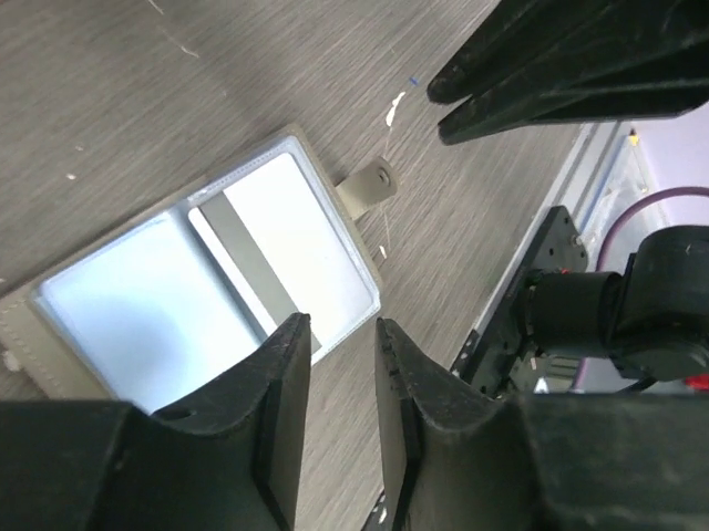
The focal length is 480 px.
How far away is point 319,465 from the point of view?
0.25 metres

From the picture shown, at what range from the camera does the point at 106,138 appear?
18.7cm

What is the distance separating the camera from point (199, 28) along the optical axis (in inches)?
8.43

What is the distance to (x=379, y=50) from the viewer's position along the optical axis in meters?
0.29

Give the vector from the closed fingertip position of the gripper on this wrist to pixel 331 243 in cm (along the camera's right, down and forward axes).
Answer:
(-0.7, -2.9, 8.0)

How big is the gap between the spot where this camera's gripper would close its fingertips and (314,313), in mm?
74

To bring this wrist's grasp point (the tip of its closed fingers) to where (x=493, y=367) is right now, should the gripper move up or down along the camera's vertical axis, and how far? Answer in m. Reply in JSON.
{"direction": "down", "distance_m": 0.053}

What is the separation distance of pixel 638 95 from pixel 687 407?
0.453ft

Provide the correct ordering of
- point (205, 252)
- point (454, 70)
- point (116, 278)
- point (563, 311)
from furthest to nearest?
1. point (563, 311)
2. point (205, 252)
3. point (116, 278)
4. point (454, 70)

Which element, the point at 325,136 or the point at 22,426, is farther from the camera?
the point at 325,136

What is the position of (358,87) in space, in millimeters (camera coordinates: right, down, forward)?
(2, -102, 276)

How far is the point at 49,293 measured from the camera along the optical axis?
0.508 feet

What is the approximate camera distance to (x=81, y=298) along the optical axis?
0.16 m

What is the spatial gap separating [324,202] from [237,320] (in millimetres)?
69

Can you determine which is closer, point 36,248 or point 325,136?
point 36,248

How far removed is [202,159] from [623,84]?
0.16m

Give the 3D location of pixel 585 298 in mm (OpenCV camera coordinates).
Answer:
(157, 22, 326)

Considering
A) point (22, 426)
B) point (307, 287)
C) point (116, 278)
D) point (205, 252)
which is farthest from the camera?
point (307, 287)

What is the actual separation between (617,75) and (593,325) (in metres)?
0.23

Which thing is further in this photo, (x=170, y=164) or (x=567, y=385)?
(x=567, y=385)

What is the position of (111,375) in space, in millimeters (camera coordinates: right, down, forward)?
(-86, 39, 167)

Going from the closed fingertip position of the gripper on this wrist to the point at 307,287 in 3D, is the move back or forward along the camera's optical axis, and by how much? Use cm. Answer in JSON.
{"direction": "forward", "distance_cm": 7.1}

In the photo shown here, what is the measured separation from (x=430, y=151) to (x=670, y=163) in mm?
401

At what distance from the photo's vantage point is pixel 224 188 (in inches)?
7.83

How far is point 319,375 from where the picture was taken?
0.25 meters

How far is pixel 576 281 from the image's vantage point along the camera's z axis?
1.113 ft

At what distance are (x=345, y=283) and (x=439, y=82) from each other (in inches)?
4.26
